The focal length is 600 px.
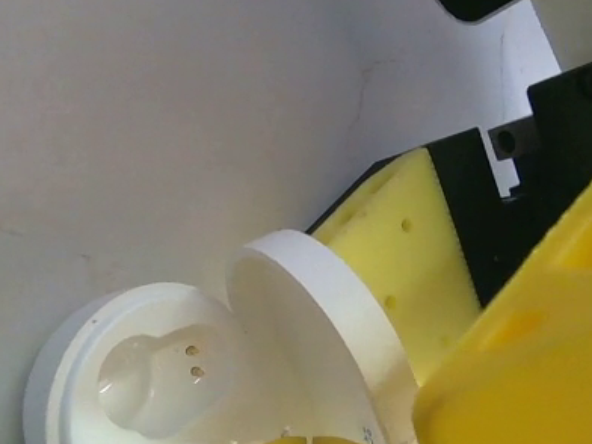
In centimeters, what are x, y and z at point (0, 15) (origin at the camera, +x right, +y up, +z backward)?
(-4.9, 3.4, -10.0)

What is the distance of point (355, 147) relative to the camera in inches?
6.80

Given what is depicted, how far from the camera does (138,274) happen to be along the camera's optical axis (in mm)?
113

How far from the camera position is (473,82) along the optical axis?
241mm

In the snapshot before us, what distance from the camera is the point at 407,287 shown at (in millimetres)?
133

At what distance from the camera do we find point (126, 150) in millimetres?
115

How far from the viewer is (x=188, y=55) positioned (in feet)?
0.425

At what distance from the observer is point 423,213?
0.136 meters

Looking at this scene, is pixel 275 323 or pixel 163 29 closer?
pixel 275 323

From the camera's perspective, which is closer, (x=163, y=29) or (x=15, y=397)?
(x=15, y=397)

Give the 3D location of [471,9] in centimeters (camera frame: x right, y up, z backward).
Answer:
(3.4, 4.2, -11.7)

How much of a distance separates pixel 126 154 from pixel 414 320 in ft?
0.233

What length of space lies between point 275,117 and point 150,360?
0.070m

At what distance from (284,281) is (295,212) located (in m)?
0.059

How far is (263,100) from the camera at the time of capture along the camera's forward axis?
0.479 feet

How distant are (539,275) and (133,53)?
0.090 metres

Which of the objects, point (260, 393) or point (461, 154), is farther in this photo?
point (461, 154)

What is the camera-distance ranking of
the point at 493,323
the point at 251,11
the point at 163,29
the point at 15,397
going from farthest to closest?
1. the point at 251,11
2. the point at 163,29
3. the point at 15,397
4. the point at 493,323

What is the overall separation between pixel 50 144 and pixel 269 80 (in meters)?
0.061

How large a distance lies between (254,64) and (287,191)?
0.032 m

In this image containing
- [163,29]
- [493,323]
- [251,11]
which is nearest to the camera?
[493,323]

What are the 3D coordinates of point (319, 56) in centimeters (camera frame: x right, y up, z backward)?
(0.6, 4.5, -16.5)

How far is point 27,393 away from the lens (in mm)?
94
